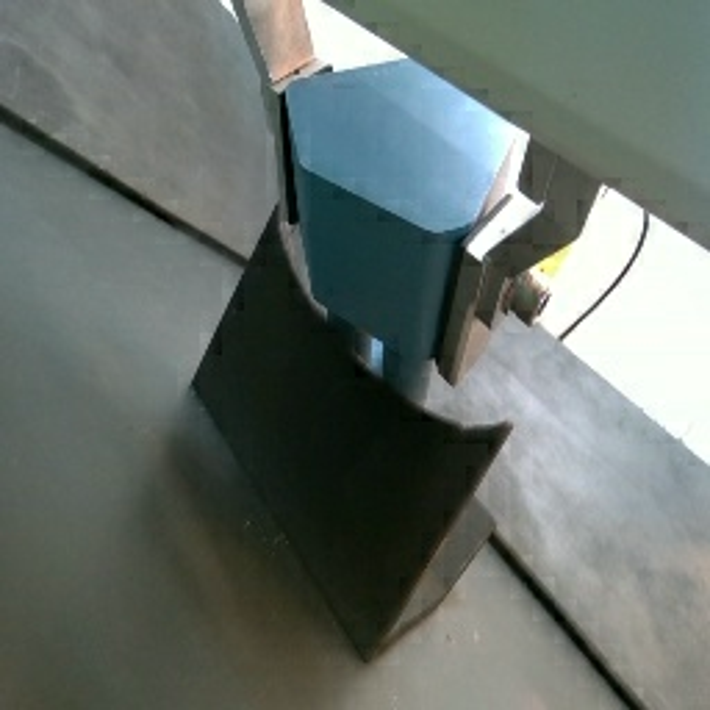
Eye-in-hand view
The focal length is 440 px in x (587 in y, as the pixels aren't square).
**Question:** Find the distance between point (56, 611) and the camera. [centimeters]
**Answer:** roughly 8.8 cm

**Question:** What's the z-distance of point (472, 262) from the camera in centimeters?
**Answer:** roughly 14.6 cm

**Question:** At what distance from the camera does point (434, 167) appear in centimeters?
**Answer:** roughly 16.2 cm

